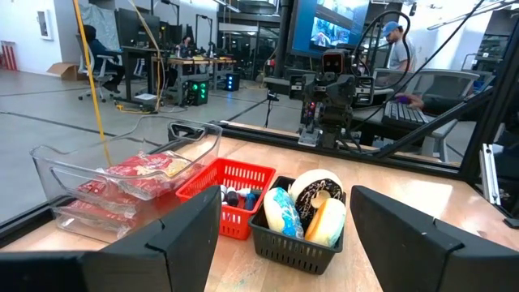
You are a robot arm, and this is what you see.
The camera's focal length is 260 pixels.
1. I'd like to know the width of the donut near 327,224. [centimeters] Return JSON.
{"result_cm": 3.8}
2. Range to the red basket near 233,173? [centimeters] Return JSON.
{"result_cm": 48.4}
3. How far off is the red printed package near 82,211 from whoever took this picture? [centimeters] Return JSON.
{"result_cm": 34.3}
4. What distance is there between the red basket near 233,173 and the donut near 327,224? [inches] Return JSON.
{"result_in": 8.7}
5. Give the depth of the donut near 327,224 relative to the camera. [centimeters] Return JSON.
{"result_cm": 30.9}
